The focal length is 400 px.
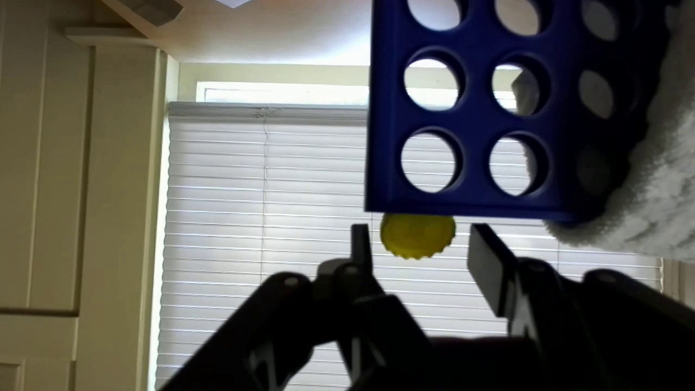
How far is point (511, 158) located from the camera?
2.364 ft

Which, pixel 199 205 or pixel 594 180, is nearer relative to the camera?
pixel 594 180

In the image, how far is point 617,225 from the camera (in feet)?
0.478

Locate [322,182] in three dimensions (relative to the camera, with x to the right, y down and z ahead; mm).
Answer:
(-49, -28, 726)

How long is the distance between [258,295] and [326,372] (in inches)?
26.21

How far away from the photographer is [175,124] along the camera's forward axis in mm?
736

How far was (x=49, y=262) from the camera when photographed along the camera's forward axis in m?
0.719

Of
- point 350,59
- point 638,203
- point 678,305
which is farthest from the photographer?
point 350,59

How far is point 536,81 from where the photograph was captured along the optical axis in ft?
0.545

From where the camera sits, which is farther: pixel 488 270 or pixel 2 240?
pixel 2 240

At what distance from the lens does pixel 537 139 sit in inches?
6.21

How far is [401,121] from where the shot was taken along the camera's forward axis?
0.507 feet

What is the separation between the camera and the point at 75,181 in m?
0.722

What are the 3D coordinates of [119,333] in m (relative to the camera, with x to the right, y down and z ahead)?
(-0.408, 0.240, 0.706)

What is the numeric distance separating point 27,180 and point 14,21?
294mm

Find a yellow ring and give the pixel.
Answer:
(417, 236)

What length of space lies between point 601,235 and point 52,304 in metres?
0.862

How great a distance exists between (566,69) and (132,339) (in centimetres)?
78.0
